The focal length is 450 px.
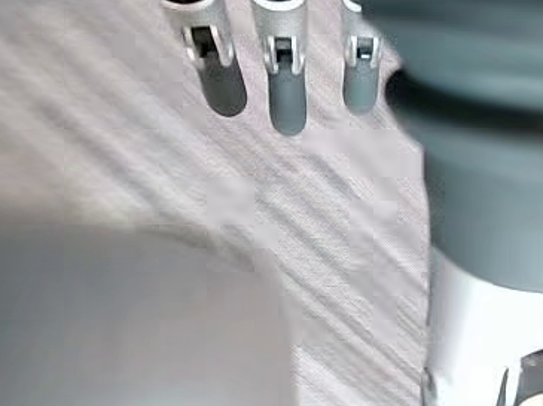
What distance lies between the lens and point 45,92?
0.548 m

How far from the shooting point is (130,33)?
58.2 centimetres

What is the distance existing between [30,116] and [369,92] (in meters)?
0.484

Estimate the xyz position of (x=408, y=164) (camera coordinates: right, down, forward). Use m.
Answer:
(0.212, -0.061, 0.674)

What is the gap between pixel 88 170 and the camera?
548 millimetres

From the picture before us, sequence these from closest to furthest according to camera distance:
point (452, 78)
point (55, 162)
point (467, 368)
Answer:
point (452, 78), point (467, 368), point (55, 162)

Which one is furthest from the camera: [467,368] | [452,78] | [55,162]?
[55,162]

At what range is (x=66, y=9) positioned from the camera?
22.31 inches

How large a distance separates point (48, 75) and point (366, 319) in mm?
478

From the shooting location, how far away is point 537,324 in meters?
0.059

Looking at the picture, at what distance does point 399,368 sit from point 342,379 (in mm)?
91

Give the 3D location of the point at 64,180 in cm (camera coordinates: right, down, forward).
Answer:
(-21.5, -2.3, 53.9)

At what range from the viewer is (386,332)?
61.9cm

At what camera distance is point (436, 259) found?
0.064 metres

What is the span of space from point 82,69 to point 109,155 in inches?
3.95

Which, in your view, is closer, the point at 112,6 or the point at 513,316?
the point at 513,316

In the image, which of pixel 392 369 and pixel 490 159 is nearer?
pixel 490 159

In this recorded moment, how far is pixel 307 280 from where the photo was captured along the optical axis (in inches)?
23.53

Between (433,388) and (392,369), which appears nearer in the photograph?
(433,388)

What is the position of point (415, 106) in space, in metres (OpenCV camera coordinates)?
(0.017, -0.011, 0.051)

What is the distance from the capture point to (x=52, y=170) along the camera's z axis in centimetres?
53.7

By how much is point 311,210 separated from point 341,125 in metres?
0.135
